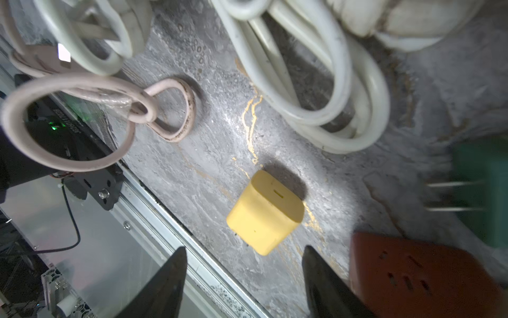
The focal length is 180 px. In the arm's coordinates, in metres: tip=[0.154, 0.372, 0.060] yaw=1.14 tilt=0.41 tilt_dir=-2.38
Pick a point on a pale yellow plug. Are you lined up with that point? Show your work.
Pale yellow plug: pixel (265, 215)
Where the gripper would land: (263, 224)
Error right in the picture ~ 0.001 m
Error up in the picture ~ 0.007 m
Picture right, in the arm's axes = (cos(yaw), sin(yaw)) = (cos(1.14), sin(1.14)) = (0.418, 0.909)
Picture up, in the arm's axes = (-sin(yaw), cos(yaw)) = (-0.909, 0.418)
Move = error right * picture right + error up * picture up = 0.001 * (0.418, 0.909) + 0.007 * (-0.909, 0.418) = (-0.006, 0.004) m
New position = tip + move = (0.154, 0.372) + (-0.006, 0.004) = (0.148, 0.376) m
Length of the move = sqrt((-0.006)**2 + 0.004**2) = 0.007 m
Lined up (within 0.02 m)? 0.007 < 0.02, so yes
